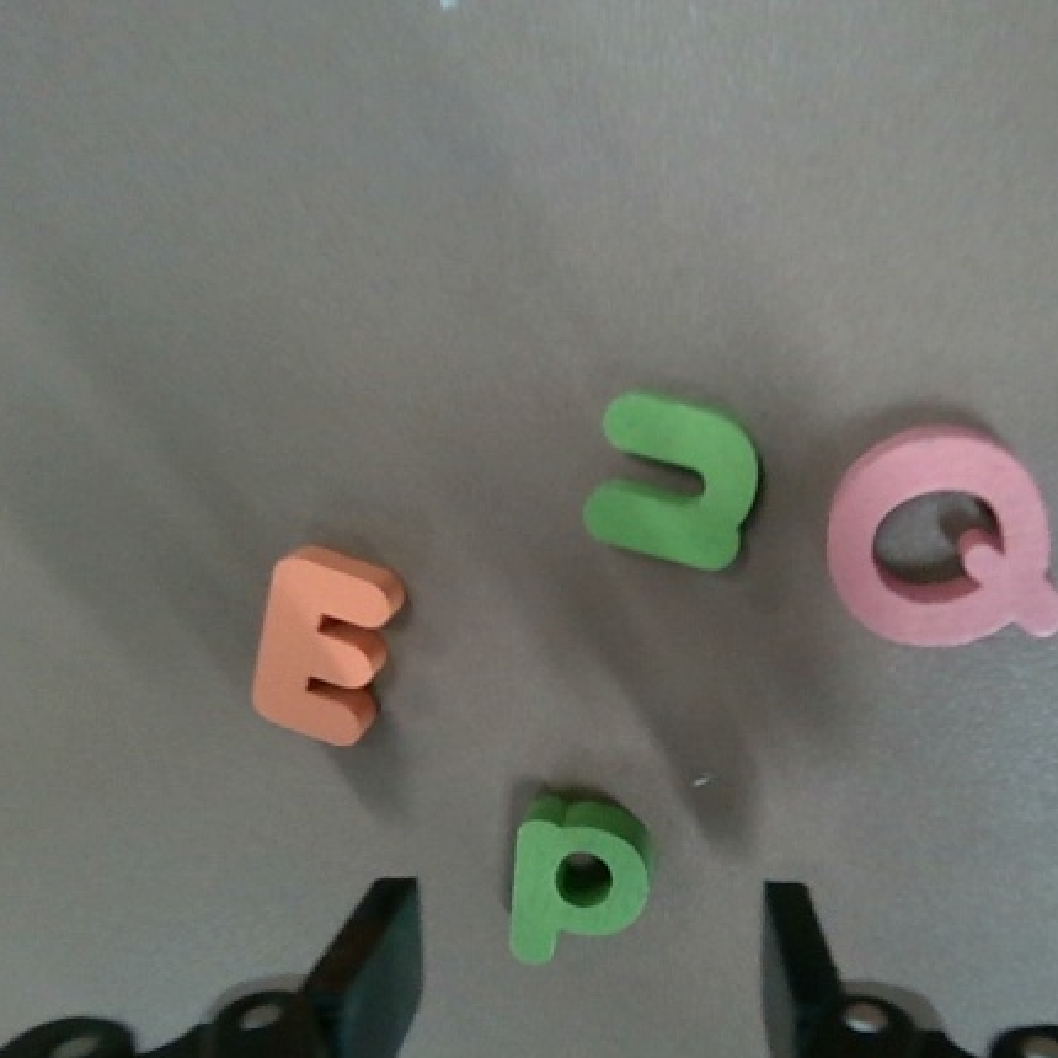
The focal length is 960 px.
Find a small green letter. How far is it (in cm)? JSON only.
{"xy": [581, 855], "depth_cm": 17.7}
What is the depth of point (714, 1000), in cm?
18.7
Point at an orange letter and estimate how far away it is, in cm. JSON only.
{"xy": [330, 601], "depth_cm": 15.7}
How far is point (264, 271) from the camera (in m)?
0.15
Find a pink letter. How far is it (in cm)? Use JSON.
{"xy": [921, 461], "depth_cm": 13.7}
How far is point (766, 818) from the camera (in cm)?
17.1
